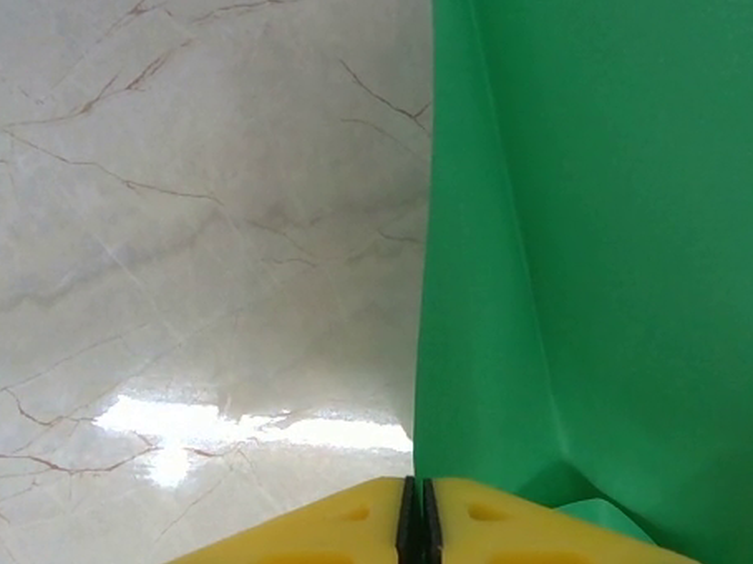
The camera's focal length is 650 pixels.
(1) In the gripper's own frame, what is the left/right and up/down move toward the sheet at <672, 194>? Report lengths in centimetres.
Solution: Move the gripper 4.9 centimetres to the right and 3.0 centimetres up.
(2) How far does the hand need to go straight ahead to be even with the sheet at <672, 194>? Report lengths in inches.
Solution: 1.9 inches.
